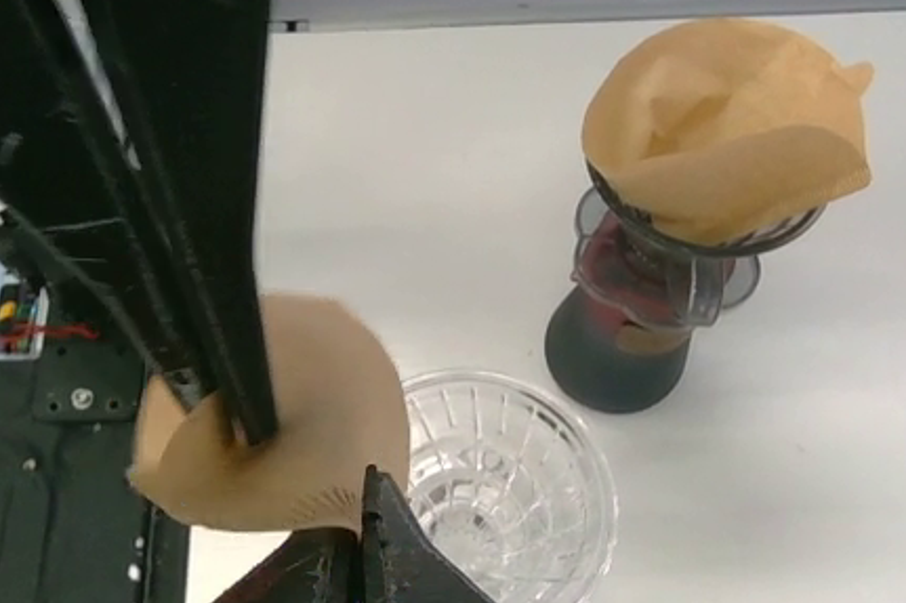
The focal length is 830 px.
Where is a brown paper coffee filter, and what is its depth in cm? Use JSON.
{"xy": [749, 87], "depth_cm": 37.1}
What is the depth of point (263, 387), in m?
0.129
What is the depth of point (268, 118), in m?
0.637
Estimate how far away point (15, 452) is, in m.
0.530
